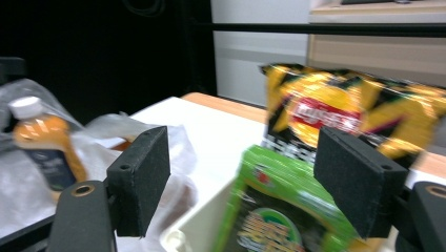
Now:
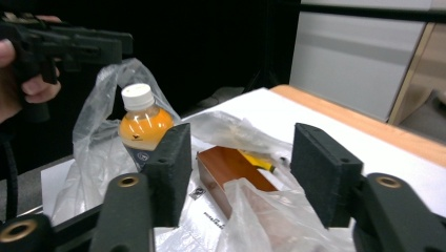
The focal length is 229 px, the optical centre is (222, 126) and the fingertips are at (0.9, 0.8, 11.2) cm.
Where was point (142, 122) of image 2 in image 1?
[33, 127]
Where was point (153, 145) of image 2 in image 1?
[49, 145]
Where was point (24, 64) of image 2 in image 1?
out of view
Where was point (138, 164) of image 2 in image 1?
[36, 164]
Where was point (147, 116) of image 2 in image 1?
[38, 121]
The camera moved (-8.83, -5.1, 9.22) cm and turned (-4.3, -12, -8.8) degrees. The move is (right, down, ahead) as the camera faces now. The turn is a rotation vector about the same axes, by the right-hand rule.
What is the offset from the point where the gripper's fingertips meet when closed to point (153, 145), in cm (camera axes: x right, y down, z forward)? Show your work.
Match in image 1: (49, 145)
Lens distortion: small
Corrected for the turn = (49, 145) rotated by (4.3, 12, 8.8) degrees = (115, 106)
Shift in y = 106 - 145 = -39 px
Pixels from centre = 106 - 126 = -20 px
Depth = (focal length · move down - pixels from centre · move ahead) / shift = (229 · (-5.1) - (-20) · 9.22) / (-39) = (-1167.9 - (-184.4)) / (-39) = -983.5 / (-39) = 25.2 cm
Right of the camera = (x - centre x) · depth / focal length = (153 - 222) · 25.2 / 229 = -7.6 cm
Down from the camera = (y - centre y) · depth / focal length = (145 - 126) · 25.2 / 229 = 2.1 cm
Offset = (right, down, depth) - fingertips = (-7.6, 2.1, 25.2) - (0.9, 0.8, 11.2) = (-8.5, 1.3, 14.0) cm
Would the fingertips close on that exact spot? no
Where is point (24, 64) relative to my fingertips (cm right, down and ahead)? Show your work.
Match in image 1: out of view, so can't triangulate
Estimated depth ≈ 22.4 cm
Right of the camera = (x - centre x) · depth / focal length = (24 - 222) · 22.4 / 229 = -19.4 cm
Down from the camera = (y - centre y) · depth / focal length = (64 - 126) · 22.4 / 229 = -6.1 cm
Offset = (right, down, depth) - fingertips = (-19.4, -6.1, 22.4) - (0.9, 0.8, 11.2) = (-20.3, -6.9, 11.2) cm
Would the fingertips close on that exact spot? no
